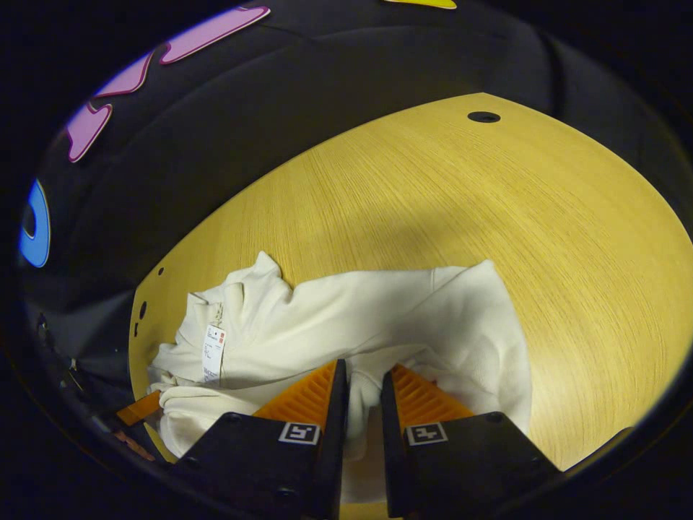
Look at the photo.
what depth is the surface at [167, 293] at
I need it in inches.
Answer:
14.6
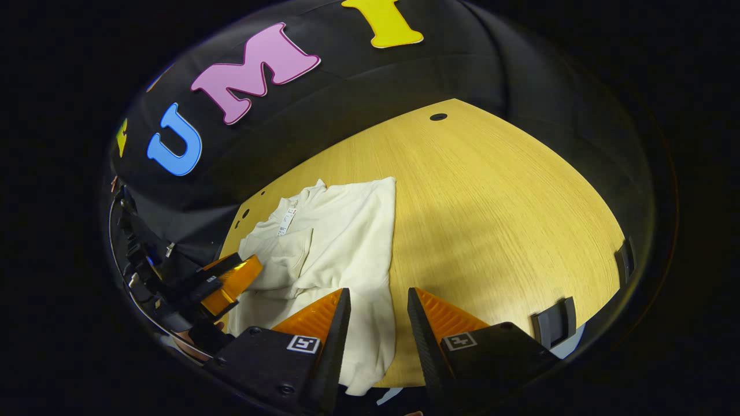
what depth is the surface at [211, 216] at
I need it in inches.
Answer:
28.5
